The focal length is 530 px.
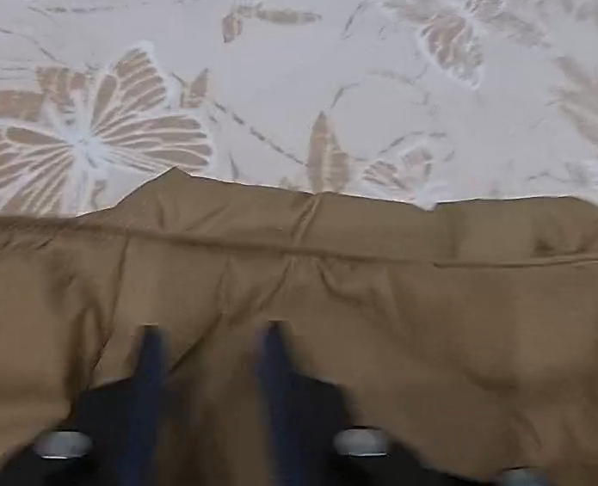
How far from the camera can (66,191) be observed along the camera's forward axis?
0.752 feet

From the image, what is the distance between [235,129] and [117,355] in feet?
0.45

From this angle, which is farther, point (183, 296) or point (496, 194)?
point (496, 194)

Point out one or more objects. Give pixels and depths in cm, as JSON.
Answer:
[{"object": "tan padded jacket", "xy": [8, 322], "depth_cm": 16.6}]

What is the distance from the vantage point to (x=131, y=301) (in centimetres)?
18.3

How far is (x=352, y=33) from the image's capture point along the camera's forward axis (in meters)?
0.32

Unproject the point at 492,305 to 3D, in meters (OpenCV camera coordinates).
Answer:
(0.073, 0.024, 0.191)

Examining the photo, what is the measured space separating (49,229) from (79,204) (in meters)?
0.04

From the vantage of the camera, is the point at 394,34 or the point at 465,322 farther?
the point at 394,34

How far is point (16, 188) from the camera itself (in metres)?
0.23

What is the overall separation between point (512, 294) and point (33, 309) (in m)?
0.18

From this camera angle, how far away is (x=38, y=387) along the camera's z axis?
0.16m

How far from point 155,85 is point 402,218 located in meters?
0.15

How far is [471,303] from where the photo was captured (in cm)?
18.9

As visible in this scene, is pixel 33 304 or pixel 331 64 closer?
pixel 33 304

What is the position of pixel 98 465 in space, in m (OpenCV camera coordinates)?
(-0.030, 0.035, 0.073)

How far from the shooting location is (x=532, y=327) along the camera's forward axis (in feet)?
0.62

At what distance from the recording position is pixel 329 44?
31.0 centimetres
